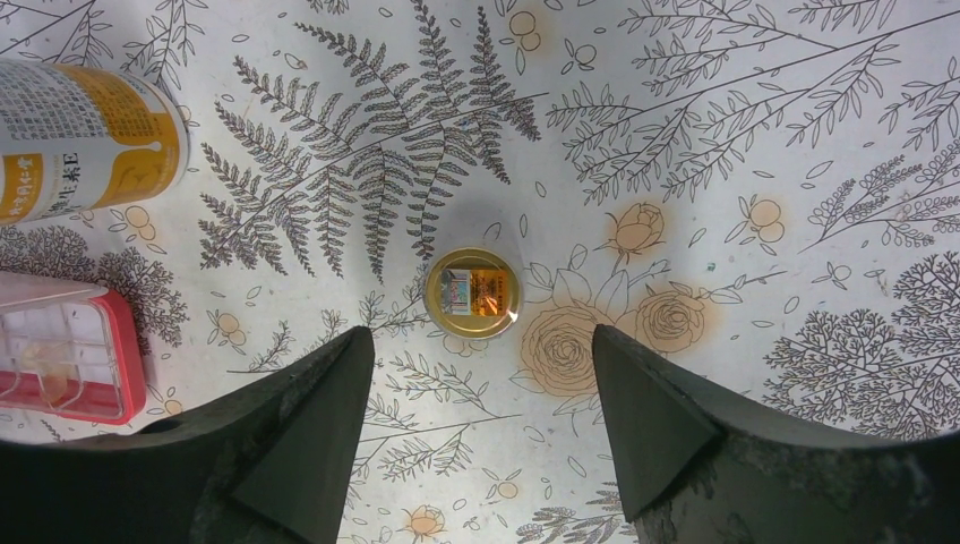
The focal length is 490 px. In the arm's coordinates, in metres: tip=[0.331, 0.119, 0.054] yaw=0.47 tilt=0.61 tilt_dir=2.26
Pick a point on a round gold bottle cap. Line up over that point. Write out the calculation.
Round gold bottle cap: pixel (471, 297)
Where the gripper would land: (497, 299)
Offset right in the image ~ -0.010 m
Offset up in the image ~ 0.001 m
Image right, in the arm's axes = (cos(yaw), sin(yaw)) = (cos(0.47), sin(0.47)) = (0.892, 0.453)
Image up, in the arm's axes = (-sin(yaw), cos(yaw)) = (-0.453, 0.892)
Move = offset right * image right + offset up * image up = -0.010 * (0.892, 0.453) + 0.001 * (-0.453, 0.892) = (-0.009, -0.004) m
Target = tip + move = (0.331, 0.119) + (-0.009, -0.004) = (0.322, 0.115) m
Length of the move = sqrt((-0.009)**2 + (-0.004)**2) = 0.010 m
Lined up already (within 0.02 m)? 0.010 < 0.02, so yes
